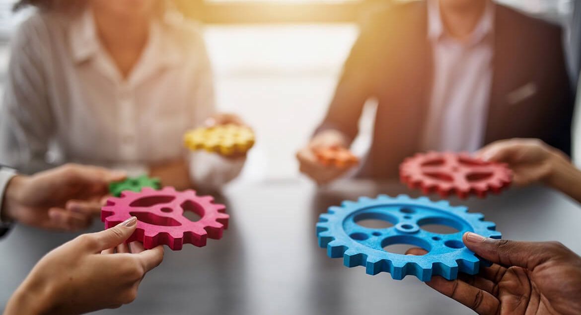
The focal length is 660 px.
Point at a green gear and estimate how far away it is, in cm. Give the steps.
Pixel: (134, 185)
Opposite edges: (109, 189), (160, 181)
Apparent size = sqrt((160 - 109)^2 + (189 - 181)^2) = 52 px
Physical size ≈ 7.0 cm
Distance = focal length * physical size / apparent size = 660 * 7.0 / 52 = 88.8 cm
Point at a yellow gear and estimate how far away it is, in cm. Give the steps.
Pixel: (221, 139)
Opposite edges: (183, 139), (254, 139)
Apparent size = 254 - 183 = 71 px
Physical size ≈ 10.3 cm
Distance = focal length * physical size / apparent size = 660 * 10.3 / 71 = 95.7 cm
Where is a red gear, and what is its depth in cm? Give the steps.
Pixel: (167, 217)
Opposite edges: (101, 210), (226, 223)
Apparent size = sqrt((226 - 101)^2 + (223 - 210)^2) = 126 px
Physical size ≈ 14.2 cm
Distance = focal length * physical size / apparent size = 660 * 14.2 / 126 = 74.4 cm
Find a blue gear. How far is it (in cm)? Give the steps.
Pixel: (402, 231)
Opposite edges: (317, 229), (499, 236)
Apparent size = sqrt((499 - 317)^2 + (236 - 229)^2) = 182 px
Physical size ≈ 20.9 cm
Distance = focal length * physical size / apparent size = 660 * 20.9 / 182 = 75.8 cm
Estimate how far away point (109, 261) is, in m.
0.655
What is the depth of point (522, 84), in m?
1.175
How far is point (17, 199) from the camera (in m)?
0.910
